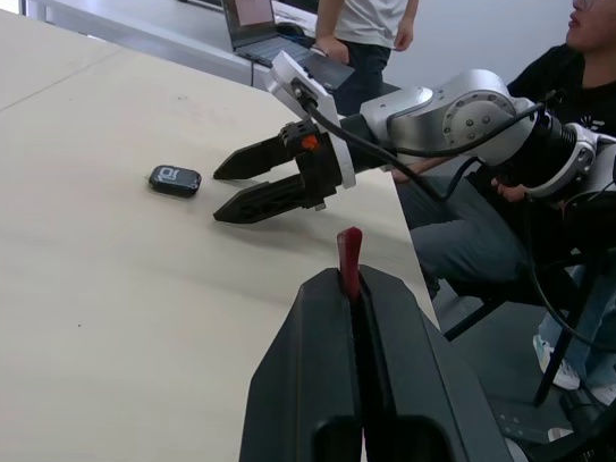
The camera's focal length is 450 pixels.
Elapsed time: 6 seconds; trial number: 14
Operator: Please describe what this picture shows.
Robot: The picture shows a robotic arm with an open black gripper near a small black object on a light-coloured table, with another gripper in the foreground holding something red and people in the background.
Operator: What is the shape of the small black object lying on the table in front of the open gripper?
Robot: A rounded rectangle
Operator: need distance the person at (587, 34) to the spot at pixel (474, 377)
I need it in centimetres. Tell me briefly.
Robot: Roughly 112.3cm in a straight line.
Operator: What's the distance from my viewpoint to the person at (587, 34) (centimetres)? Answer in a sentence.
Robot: It's roughly 92.9cm from the lens.
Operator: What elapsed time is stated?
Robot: The stated elapsed time is 6 seconds.
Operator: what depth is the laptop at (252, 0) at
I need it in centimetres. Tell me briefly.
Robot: 109.4cm or so.
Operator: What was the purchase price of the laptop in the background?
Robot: It cannot be determined from the photo.
